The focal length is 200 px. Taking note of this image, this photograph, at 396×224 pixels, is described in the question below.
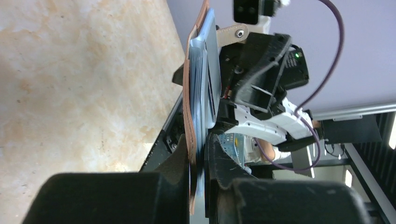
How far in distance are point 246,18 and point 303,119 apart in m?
0.325

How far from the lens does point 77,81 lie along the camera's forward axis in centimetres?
26.9

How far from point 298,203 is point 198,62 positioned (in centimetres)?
9.8

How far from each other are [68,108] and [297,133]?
0.516 metres

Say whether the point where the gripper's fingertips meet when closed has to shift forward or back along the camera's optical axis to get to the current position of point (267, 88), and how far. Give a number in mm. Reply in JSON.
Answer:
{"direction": "forward", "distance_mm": 110}

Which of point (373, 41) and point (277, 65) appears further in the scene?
point (373, 41)

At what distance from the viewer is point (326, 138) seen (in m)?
0.896

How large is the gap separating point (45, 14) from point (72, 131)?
0.475 feet

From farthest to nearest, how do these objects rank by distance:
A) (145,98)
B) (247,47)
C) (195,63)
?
(145,98)
(247,47)
(195,63)

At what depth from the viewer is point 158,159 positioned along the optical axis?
0.431 m

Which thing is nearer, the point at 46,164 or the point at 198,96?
the point at 198,96

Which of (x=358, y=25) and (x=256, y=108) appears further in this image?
(x=358, y=25)

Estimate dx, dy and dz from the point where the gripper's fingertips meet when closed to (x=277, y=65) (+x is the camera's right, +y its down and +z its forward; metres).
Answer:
(0.097, -0.078, 0.106)

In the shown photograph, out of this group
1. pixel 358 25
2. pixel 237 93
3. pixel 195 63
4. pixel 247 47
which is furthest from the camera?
pixel 358 25

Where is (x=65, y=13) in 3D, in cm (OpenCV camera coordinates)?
(-18.1, -13.2, 26.6)

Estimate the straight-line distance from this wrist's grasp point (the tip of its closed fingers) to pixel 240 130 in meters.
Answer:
0.380

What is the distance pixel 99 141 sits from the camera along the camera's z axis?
0.289 meters

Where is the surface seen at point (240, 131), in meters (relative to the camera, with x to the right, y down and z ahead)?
(0.102, 0.051, 0.523)

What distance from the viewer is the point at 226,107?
49.3 centimetres

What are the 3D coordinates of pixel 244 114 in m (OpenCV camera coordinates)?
(0.110, 0.006, 0.512)

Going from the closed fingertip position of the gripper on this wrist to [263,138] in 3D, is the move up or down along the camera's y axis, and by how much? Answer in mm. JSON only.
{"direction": "down", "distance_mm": 55}

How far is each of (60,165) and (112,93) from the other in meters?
0.137

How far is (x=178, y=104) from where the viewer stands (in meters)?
0.572

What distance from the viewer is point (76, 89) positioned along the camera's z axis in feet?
0.868

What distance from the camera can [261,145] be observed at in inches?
56.42

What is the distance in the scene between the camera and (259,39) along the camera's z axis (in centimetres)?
27.2

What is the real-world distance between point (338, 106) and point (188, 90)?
852 millimetres
